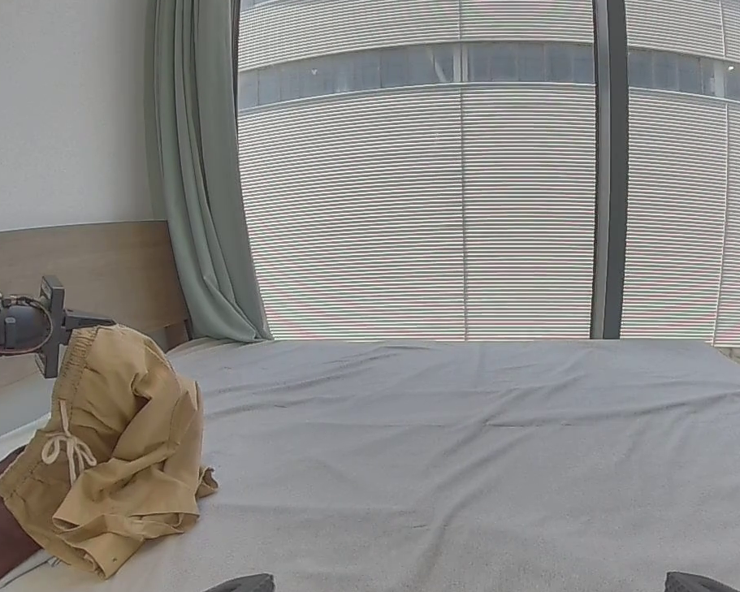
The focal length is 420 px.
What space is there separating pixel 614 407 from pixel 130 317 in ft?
4.92

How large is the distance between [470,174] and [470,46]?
0.48 meters

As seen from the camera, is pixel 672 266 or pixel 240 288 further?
pixel 240 288

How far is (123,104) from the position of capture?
4.878 feet

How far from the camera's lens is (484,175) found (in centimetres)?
147.4

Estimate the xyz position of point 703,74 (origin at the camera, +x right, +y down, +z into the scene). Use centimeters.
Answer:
(111.7, -85.4, 113.1)

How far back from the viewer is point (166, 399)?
57.0 centimetres

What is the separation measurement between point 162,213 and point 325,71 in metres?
0.81

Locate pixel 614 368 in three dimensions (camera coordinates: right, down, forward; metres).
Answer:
(0.653, 0.182, 0.994)

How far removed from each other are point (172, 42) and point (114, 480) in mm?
1586

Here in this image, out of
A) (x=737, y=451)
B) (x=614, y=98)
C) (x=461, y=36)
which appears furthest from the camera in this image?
(x=461, y=36)

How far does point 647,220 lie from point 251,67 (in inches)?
62.87

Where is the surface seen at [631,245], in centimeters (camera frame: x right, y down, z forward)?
(87.9, -20.1, 127.0)

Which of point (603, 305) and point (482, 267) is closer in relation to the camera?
point (603, 305)

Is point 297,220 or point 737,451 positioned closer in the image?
point 737,451

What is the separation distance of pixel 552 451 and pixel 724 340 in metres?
1.15

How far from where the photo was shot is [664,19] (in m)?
1.16

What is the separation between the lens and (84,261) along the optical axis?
125.2cm

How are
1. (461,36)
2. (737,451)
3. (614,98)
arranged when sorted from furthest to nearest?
(461,36)
(614,98)
(737,451)

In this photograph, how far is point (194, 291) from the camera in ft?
5.15

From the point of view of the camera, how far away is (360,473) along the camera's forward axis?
24.87 inches

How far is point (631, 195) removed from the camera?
1.25m

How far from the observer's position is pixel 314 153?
160.0cm
